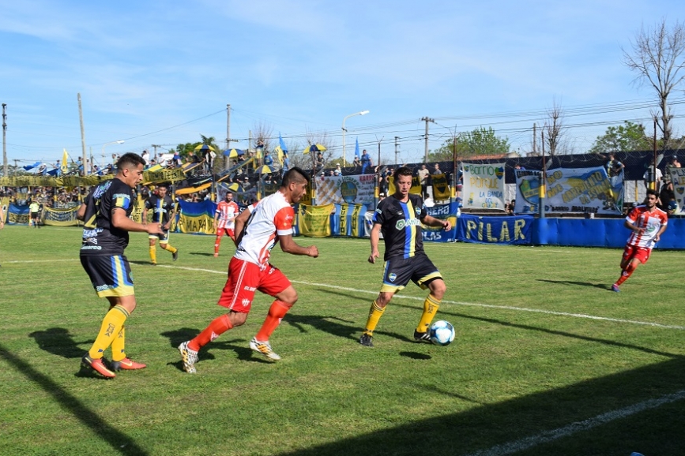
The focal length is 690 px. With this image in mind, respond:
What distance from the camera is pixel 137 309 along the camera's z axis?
10.3 metres

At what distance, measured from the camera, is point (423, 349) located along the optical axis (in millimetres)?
7684

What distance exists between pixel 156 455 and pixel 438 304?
171 inches

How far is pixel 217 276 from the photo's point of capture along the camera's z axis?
15249 millimetres

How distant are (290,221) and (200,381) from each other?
1.72m

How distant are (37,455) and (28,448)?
0.16m

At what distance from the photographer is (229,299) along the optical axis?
264 inches

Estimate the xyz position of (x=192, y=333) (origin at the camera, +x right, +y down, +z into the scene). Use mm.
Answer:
(-1857, 1305, 8599)

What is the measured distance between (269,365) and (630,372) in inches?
136

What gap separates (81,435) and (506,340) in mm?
4924

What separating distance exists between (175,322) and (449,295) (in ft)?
15.8

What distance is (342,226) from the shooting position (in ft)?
105

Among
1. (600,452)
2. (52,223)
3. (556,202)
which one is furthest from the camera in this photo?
(52,223)

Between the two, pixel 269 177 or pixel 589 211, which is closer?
pixel 589 211

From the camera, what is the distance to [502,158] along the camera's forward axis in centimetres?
3150

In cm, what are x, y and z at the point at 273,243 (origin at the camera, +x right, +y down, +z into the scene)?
(-68, 15, 690)

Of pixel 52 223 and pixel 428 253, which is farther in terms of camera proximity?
pixel 52 223

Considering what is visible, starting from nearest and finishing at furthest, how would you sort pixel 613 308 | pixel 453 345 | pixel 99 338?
pixel 99 338, pixel 453 345, pixel 613 308

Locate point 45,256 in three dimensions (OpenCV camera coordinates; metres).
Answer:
(-8.97, 0.85, 20.99)

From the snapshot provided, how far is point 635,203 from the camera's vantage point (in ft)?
77.5

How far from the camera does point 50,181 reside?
178 feet

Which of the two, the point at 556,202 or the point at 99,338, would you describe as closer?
the point at 99,338

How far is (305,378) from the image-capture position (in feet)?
21.0
